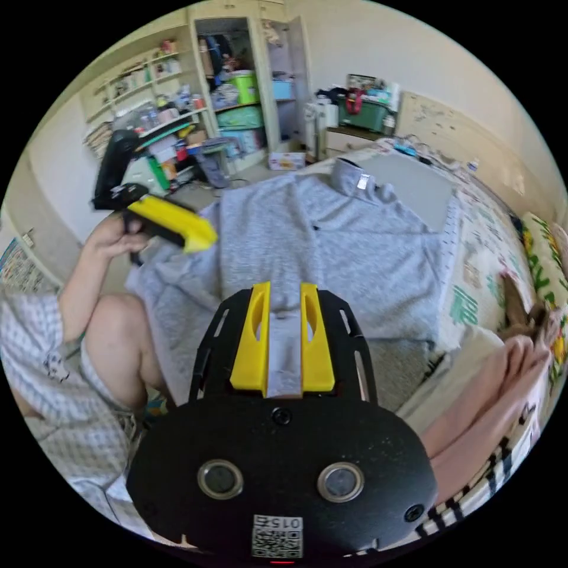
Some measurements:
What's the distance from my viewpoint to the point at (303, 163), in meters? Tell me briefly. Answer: The point at (303, 163) is at a depth of 2.212 m.
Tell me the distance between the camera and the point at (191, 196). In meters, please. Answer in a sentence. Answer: The camera is separated from the point at (191, 196) by 2.284 m.
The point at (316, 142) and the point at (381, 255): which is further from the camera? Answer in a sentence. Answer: Looking at the point at (316, 142) and the point at (381, 255), the one further back is the point at (316, 142).
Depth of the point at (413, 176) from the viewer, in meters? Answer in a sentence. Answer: The image puts the point at (413, 176) at a depth of 0.824 m.
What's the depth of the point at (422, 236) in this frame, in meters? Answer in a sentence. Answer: Along the camera's viewing axis, the point at (422, 236) is 0.467 m out.
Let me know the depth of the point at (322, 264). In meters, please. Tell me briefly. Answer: The depth of the point at (322, 264) is 0.433 m.
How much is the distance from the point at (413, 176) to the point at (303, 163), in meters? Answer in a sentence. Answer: The direct distance between the point at (413, 176) and the point at (303, 163) works out to 1.939 m.
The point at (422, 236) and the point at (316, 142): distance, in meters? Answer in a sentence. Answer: The direct distance between the point at (422, 236) and the point at (316, 142) works out to 2.689 m.
